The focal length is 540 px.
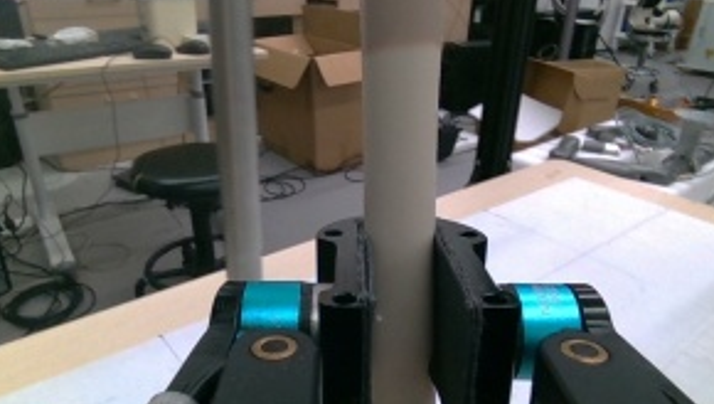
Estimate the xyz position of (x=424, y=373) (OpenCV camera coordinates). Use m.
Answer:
(0.013, 0.033, 0.100)

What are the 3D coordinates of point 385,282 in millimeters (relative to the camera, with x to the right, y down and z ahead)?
(5, 15, 97)

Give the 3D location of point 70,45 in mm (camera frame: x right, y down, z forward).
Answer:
(-826, -449, 1545)

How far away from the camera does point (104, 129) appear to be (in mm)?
1907

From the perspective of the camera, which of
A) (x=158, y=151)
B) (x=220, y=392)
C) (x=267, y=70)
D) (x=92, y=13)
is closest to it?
(x=220, y=392)

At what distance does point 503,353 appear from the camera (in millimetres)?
77

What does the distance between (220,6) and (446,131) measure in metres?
2.461

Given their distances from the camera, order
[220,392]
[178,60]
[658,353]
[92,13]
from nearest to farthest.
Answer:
[220,392] < [658,353] < [178,60] < [92,13]

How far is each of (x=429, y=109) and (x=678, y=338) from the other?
44.7cm

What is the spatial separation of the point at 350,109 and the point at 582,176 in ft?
5.761

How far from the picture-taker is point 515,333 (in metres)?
0.077

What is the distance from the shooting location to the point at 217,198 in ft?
4.228

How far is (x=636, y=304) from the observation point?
0.484 meters

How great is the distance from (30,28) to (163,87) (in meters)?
0.501

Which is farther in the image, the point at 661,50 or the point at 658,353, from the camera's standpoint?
the point at 661,50

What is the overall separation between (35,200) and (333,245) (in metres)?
1.968

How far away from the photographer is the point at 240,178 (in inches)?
9.82

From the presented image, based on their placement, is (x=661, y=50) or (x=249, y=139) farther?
(x=661, y=50)

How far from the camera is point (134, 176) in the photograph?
50.30 inches

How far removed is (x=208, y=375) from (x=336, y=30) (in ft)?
8.877

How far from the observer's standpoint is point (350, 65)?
2.310 meters

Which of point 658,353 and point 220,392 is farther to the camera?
point 658,353

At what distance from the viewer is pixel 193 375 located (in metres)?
0.069
